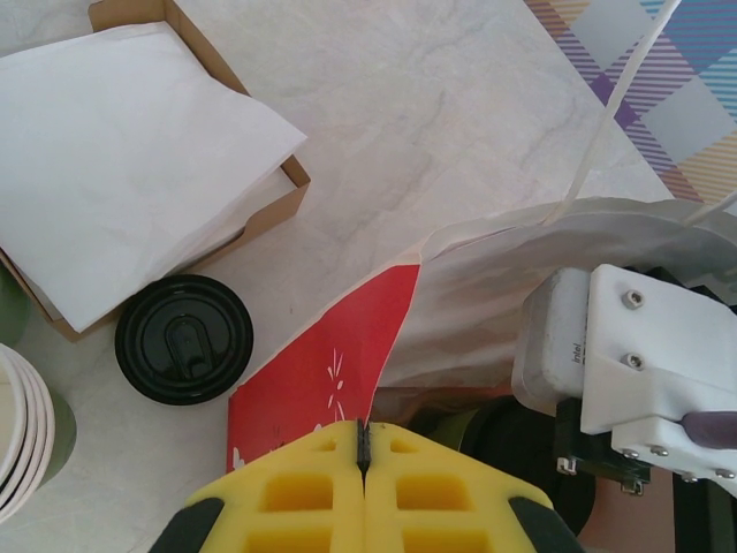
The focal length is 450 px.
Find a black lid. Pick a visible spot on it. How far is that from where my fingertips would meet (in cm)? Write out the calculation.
Where the fingertips would meet: pixel (365, 449), depth ~ 9.3 cm
Black lid: pixel (185, 328), depth ~ 32.7 cm
Forward = object depth - fingertip depth = 32.7 - 9.3 = 23.4 cm
Right of the fingertips ~ -12.8 cm
Down from the fingertips ~ 0.2 cm
Total distance = sqrt(forward**2 + right**2 + down**2) = sqrt(23.4**2 + (-12.8)**2 + 0.2**2) = 26.7 cm
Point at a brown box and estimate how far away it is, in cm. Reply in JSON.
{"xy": [267, 218], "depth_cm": 36.5}
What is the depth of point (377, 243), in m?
0.431
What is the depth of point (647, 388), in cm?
11.4
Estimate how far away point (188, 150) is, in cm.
33.6
